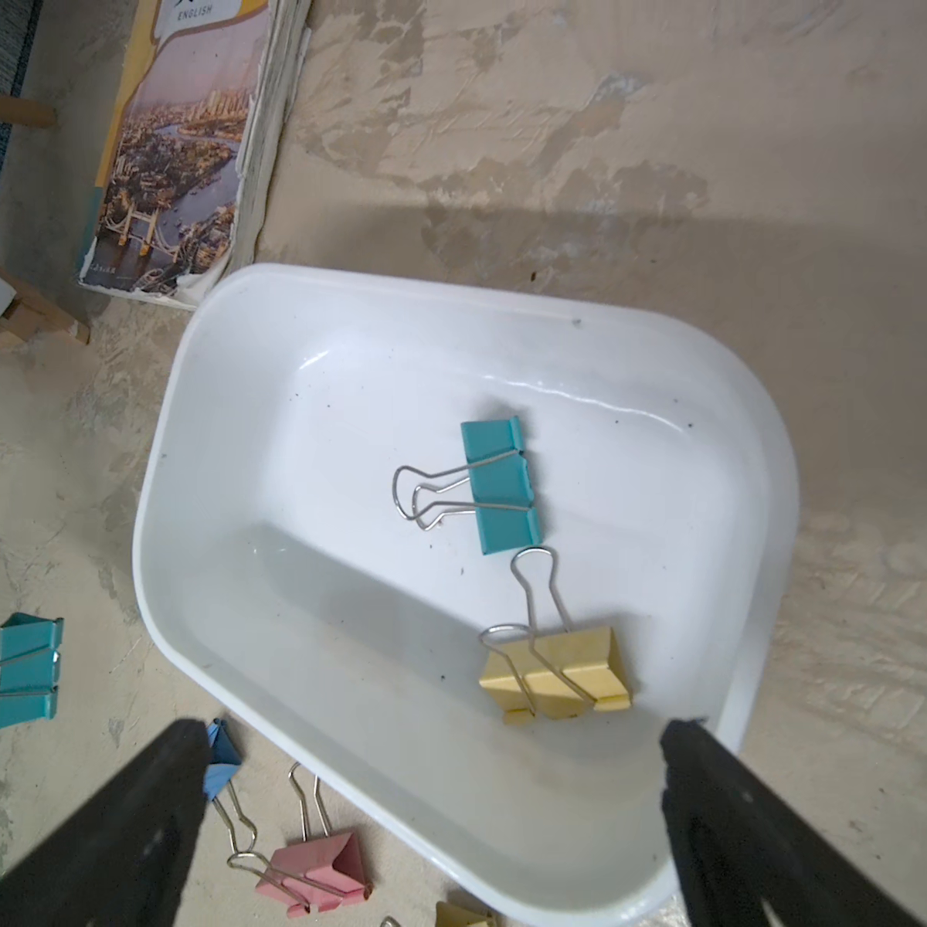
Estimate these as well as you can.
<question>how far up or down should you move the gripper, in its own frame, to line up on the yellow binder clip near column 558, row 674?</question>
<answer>Down by 6.1cm.</answer>
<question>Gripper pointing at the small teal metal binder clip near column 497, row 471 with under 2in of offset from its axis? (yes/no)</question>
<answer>Yes.</answer>
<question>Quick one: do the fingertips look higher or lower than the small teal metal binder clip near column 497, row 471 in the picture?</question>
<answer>Lower.</answer>
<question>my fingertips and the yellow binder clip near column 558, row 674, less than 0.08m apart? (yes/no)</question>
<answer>No.</answer>
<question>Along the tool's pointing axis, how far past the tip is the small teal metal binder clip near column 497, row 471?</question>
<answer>Roughly 13.2cm.</answer>
